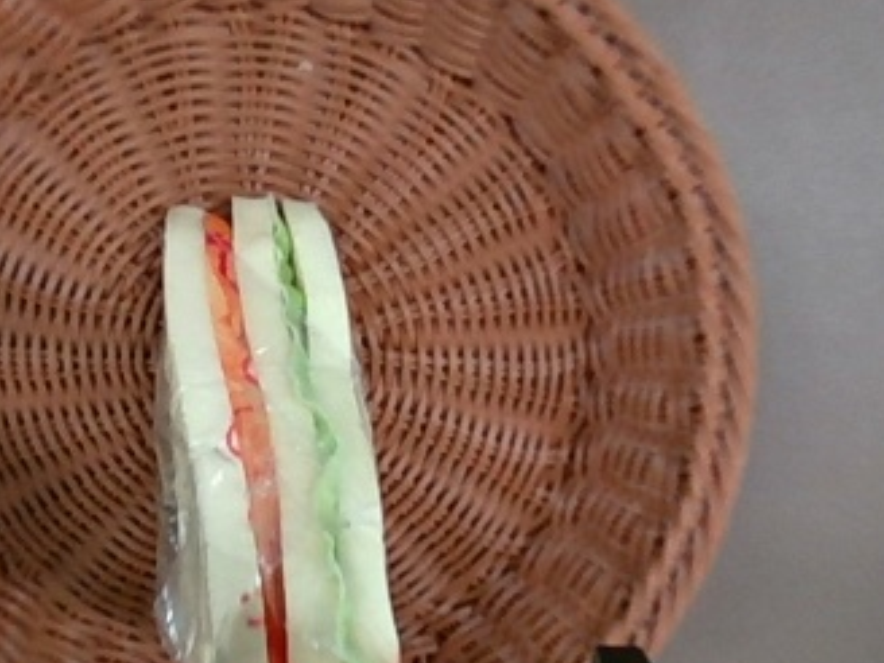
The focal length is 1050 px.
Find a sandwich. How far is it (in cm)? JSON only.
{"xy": [273, 605], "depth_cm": 24.7}
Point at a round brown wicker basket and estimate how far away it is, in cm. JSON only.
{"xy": [165, 25], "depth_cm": 32.5}
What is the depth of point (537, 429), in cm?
34.0
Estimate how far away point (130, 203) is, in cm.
32.7
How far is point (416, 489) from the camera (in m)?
0.338
